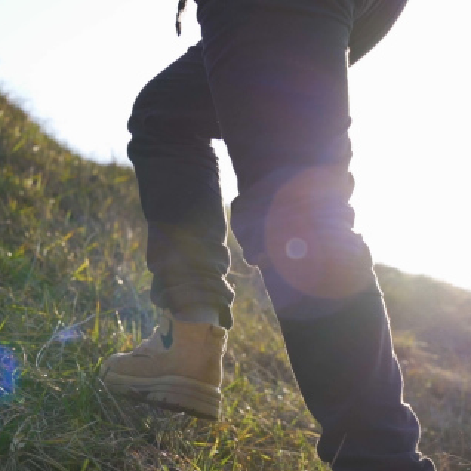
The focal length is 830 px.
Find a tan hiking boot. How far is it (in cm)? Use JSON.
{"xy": [172, 368], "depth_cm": 183.1}
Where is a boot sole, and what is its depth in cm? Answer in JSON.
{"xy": [169, 393], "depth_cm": 181.0}
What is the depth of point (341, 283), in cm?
142.1
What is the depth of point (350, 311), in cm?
142.0
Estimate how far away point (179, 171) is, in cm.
182.4
